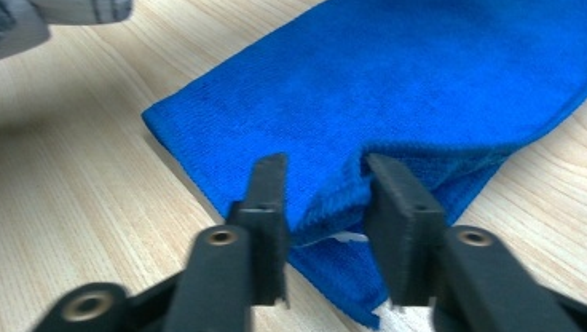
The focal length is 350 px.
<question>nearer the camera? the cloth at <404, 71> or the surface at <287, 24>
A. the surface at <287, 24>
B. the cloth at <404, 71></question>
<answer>B</answer>
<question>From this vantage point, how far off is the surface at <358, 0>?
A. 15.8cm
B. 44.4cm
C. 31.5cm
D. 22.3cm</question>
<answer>D</answer>
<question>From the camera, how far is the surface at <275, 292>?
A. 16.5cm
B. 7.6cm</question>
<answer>B</answer>
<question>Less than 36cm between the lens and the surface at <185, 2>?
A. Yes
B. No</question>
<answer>A</answer>
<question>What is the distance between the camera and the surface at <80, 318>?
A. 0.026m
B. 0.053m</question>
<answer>B</answer>
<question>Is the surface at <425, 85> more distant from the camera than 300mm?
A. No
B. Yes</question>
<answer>A</answer>
